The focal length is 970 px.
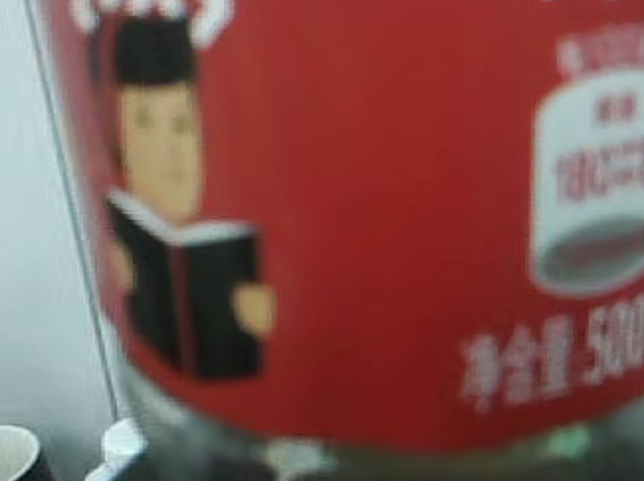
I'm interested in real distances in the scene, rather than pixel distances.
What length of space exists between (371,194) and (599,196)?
0.015m

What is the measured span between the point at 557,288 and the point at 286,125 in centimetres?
2.0

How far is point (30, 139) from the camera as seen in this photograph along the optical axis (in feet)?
1.896

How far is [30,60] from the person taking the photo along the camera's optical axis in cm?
55.3

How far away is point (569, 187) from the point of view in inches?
2.32

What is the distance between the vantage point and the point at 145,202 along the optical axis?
0.062 meters

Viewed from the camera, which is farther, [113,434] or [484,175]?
[113,434]

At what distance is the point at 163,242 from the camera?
0.063m

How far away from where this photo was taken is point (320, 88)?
0.180ft

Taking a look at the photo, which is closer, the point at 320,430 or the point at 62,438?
the point at 320,430

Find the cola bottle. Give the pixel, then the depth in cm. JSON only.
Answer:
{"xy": [397, 94], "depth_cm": 5.5}

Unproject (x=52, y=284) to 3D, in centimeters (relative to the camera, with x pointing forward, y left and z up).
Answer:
(62.1, 16.3, -2.7)

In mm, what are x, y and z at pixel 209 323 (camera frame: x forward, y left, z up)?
(64, 7, -5)

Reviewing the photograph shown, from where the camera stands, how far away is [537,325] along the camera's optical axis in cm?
6.2

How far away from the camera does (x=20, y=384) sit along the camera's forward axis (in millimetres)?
675
